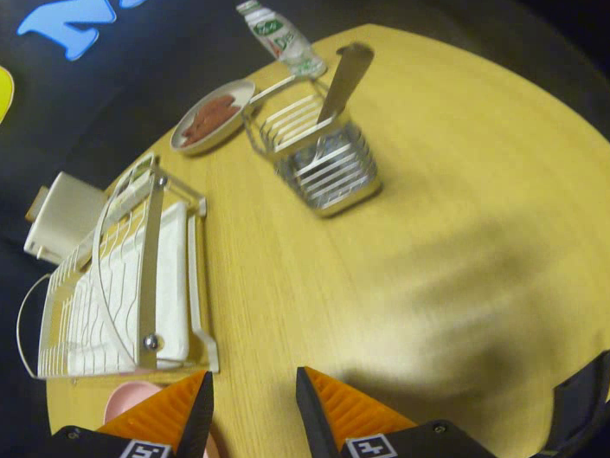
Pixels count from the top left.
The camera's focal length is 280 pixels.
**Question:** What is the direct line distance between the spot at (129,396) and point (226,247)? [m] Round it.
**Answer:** 0.24m

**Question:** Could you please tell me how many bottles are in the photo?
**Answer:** One bottle

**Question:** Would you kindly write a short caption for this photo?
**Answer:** A robot gripper reaches over a round wooden table holding a wire rack, a utensil basket and a dish.

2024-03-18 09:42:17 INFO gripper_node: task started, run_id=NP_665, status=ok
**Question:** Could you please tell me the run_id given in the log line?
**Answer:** NP_665

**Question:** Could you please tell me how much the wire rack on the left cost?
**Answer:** I'm sorry, but I can't tell the rack's price from a photo.

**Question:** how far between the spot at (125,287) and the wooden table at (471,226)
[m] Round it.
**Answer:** 0.44m

